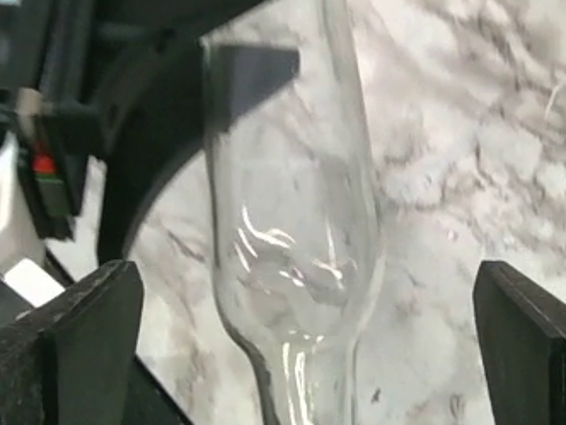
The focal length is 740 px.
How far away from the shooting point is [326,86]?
1.001 feet

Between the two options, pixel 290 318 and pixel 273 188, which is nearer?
pixel 290 318

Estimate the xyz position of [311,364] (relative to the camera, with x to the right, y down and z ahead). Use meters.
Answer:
(0.010, 0.050, 0.248)

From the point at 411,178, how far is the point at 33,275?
0.289 metres

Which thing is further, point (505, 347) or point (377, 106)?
point (377, 106)

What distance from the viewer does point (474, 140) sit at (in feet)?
1.501

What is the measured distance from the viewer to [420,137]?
466 mm

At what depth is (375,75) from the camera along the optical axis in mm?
479

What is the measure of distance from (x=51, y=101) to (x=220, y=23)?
0.218ft

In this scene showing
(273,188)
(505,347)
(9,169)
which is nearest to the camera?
(505,347)

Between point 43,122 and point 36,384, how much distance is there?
12.7 cm

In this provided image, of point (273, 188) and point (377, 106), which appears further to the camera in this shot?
point (377, 106)

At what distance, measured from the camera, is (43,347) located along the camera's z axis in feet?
0.341

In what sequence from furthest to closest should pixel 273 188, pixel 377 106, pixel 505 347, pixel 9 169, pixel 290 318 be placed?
1. pixel 377 106
2. pixel 273 188
3. pixel 290 318
4. pixel 9 169
5. pixel 505 347

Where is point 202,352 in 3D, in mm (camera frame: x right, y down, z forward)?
(-50, 87, 469)

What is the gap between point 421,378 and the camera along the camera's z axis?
1.434ft

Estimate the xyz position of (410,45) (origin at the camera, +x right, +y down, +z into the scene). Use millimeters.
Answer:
(84, -110, 479)

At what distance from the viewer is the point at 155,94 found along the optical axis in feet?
0.990

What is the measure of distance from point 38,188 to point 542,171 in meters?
0.315

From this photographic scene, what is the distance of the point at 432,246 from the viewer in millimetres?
451

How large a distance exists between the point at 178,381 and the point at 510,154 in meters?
0.250

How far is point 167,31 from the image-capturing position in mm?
237

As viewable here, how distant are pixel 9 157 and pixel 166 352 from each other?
0.883 feet
